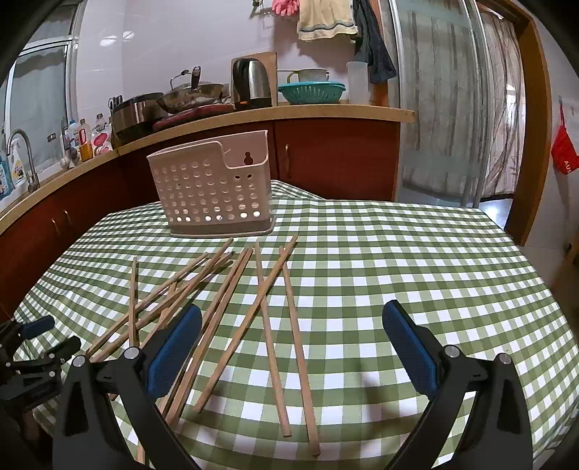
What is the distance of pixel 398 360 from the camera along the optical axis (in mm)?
150

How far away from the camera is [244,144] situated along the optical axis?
303 millimetres

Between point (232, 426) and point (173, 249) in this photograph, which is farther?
point (173, 249)

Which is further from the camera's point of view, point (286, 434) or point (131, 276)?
point (131, 276)

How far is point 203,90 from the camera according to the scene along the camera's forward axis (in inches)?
28.37

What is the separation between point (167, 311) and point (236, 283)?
8.6cm

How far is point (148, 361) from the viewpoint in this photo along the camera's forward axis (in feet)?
0.204

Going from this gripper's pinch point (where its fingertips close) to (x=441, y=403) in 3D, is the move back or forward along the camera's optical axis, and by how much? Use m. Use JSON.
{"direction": "back", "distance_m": 0.087}

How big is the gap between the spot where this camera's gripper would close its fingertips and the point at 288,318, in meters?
0.080

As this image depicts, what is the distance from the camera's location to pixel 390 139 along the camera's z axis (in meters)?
0.552

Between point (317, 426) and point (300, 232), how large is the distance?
25.8cm

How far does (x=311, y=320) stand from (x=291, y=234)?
0.509 feet

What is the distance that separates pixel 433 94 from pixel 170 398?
1.733 m

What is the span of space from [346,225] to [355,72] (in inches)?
31.00

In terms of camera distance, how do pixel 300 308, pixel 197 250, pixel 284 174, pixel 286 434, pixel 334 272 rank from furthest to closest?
pixel 284 174 → pixel 197 250 → pixel 334 272 → pixel 300 308 → pixel 286 434

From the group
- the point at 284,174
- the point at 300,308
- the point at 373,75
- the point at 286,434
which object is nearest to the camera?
the point at 286,434

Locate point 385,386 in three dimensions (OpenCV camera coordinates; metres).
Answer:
(0.072, 0.109, 0.132)

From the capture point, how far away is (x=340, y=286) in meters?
0.232

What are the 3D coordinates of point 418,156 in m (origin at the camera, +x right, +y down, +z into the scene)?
(0.867, -0.599, 1.246)

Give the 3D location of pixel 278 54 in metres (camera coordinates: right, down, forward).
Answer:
(-0.068, -0.998, 0.848)

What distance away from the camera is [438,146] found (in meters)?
1.166

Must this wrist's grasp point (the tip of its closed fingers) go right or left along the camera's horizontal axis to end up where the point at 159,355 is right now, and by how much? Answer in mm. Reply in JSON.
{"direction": "left", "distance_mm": 52}

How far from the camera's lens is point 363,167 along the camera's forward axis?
24.29 inches

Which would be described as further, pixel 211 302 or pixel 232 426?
pixel 211 302

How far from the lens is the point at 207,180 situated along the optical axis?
0.925 feet

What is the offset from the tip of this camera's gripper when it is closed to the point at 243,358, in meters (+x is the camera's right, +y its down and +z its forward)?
(-0.041, 0.060, 0.037)

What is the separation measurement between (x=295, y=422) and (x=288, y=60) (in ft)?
4.315
